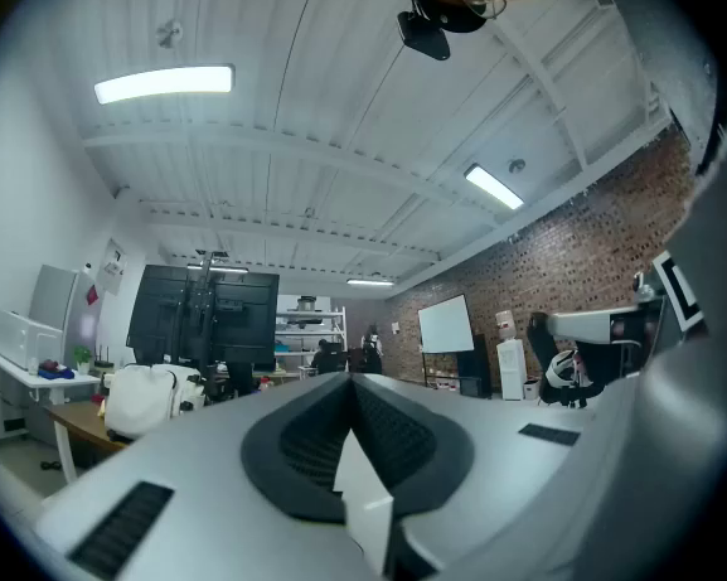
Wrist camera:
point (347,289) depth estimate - 529.7 cm
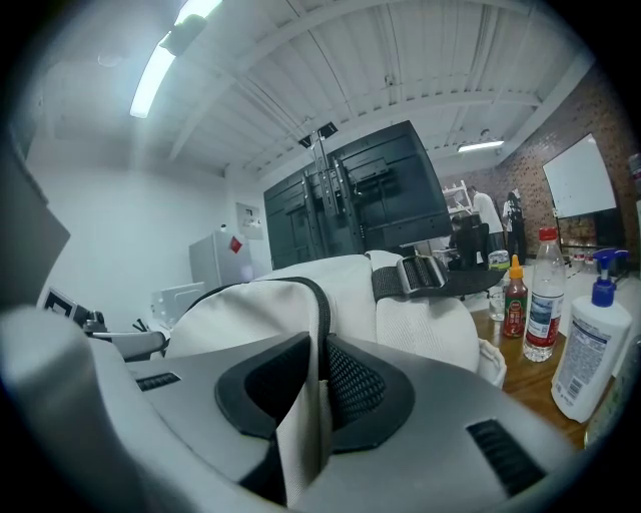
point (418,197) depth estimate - 65.2 cm
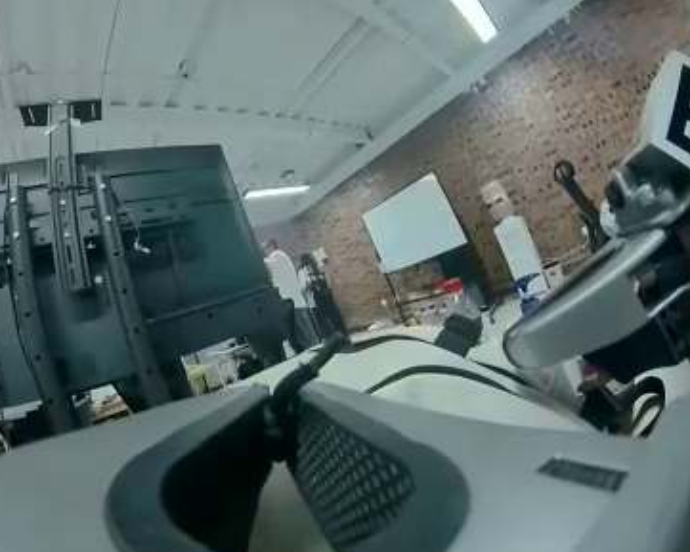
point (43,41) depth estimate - 76.9 cm
